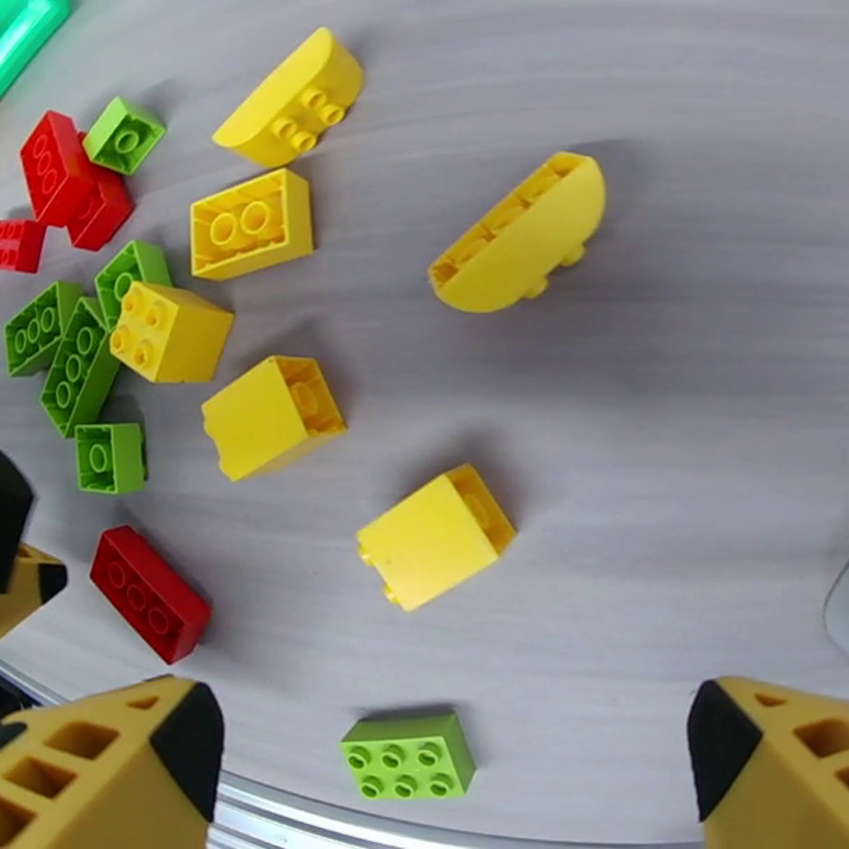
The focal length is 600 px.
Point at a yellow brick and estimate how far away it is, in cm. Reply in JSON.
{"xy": [434, 538], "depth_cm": 18.4}
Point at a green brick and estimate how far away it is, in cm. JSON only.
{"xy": [411, 754], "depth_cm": 20.5}
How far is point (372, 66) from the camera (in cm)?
21.1
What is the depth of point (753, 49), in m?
0.172
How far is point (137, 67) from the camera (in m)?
0.246
